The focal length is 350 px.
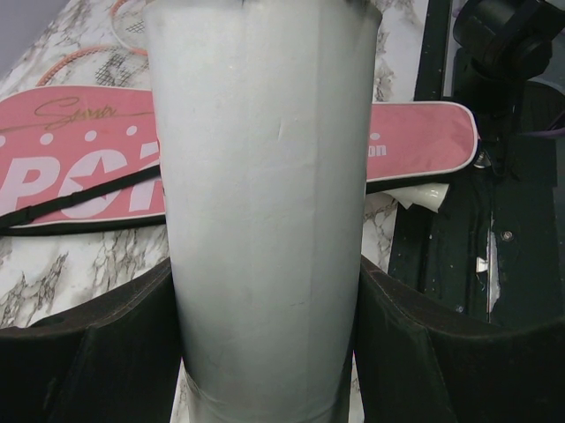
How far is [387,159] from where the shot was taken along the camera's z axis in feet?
1.14

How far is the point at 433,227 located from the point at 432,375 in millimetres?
342

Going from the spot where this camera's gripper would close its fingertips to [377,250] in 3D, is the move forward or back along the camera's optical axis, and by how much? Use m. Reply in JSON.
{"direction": "forward", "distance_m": 0.221}

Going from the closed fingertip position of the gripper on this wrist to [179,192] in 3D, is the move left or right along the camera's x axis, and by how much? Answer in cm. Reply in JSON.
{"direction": "left", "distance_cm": 2.1}

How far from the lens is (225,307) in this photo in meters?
0.09

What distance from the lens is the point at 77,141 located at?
0.47 m

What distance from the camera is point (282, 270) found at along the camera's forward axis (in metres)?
0.09

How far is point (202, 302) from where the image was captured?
0.09m

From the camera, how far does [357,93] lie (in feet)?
0.28

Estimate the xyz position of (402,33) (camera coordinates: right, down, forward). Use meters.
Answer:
(0.179, -0.280, 0.524)

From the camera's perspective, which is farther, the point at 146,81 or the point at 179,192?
the point at 146,81

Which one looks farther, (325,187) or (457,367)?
(325,187)

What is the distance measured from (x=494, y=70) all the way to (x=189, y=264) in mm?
374

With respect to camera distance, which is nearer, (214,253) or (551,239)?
(214,253)

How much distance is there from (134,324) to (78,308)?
0.58 inches

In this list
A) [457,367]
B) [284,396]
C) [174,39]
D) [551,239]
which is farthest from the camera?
[551,239]

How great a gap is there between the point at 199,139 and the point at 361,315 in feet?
0.25

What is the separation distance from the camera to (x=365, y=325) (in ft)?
0.36

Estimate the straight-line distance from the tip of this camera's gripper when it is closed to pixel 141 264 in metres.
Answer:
0.30

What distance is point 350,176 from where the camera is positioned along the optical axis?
89mm

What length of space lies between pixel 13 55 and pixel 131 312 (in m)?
0.79

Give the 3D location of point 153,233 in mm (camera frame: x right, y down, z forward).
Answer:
(-160, 22, 418)

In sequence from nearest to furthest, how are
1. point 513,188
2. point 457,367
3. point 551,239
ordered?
1. point 457,367
2. point 551,239
3. point 513,188

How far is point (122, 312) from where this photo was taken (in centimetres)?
8.3

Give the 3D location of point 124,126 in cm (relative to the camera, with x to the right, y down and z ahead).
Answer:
(-22.0, -12.2, 47.0)

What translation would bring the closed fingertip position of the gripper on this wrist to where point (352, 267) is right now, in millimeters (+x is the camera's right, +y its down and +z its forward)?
(26, -4, -48)
